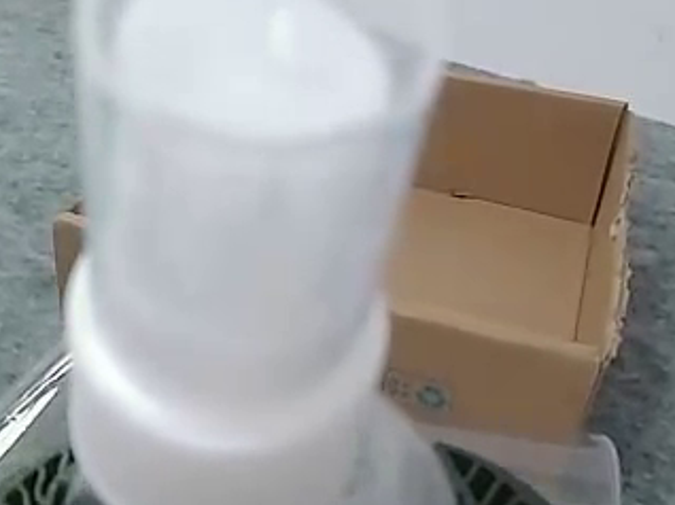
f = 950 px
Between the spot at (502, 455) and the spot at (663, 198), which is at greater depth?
The spot at (663, 198)
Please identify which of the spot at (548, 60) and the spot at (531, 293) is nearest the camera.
The spot at (531, 293)
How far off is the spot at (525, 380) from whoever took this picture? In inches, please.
10 inches
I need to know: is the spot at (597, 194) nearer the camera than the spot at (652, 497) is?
No
